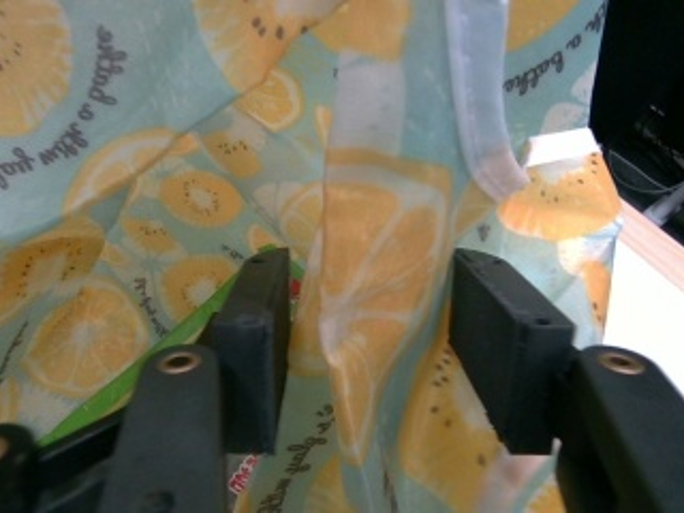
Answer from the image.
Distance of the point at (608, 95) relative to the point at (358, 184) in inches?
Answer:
70.1
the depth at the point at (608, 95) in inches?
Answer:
60.7
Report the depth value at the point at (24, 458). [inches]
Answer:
2.1
